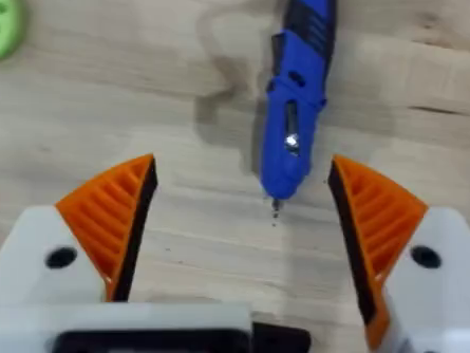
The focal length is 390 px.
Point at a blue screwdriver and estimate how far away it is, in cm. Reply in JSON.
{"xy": [303, 45], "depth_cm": 35.5}
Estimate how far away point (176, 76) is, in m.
0.402
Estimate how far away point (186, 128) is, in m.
0.414
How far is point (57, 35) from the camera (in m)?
0.395
